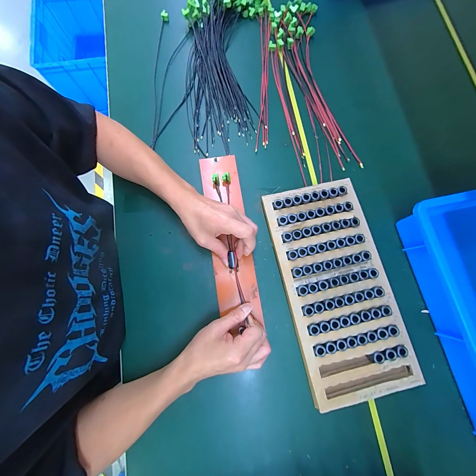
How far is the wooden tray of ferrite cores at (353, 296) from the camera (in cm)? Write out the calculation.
Edges: (312, 185), (371, 400)
Physical size ≈ 39.4 cm
Apparent size = √((371 - 312)² + (400 - 185)²) = 223 px
Focal length ≈ 220 px
Depth = focal length · physical size / apparent size = 220 · 39.4 / 223 = 38.9 cm
